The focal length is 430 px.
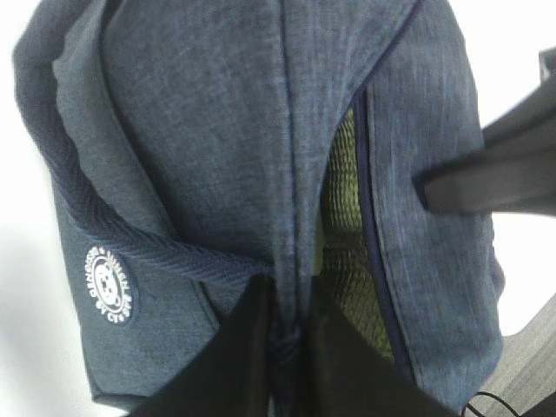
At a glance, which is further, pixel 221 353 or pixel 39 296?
pixel 39 296

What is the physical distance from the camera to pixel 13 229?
0.24 metres

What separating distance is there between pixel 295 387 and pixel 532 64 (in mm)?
501

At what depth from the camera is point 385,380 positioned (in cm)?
7.1

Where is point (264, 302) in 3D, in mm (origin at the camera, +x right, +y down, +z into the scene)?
(-3, 26, 103)

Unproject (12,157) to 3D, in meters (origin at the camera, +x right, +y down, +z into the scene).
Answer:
(-0.149, -0.021, 0.242)

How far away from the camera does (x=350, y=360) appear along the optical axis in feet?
0.25

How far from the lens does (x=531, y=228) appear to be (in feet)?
1.55

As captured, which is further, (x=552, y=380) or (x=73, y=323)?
(x=552, y=380)

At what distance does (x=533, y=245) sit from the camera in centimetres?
47.3

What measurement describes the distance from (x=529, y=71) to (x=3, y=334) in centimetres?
52.6

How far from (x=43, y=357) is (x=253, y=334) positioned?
0.701 feet

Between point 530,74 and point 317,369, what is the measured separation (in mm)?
500

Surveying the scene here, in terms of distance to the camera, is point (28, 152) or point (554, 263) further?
point (554, 263)

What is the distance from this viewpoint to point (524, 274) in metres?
0.47

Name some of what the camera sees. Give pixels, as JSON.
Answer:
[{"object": "small white round logo", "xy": [111, 281]}]

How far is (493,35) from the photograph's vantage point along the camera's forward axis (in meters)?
0.44

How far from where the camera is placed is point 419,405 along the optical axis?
0.208 ft
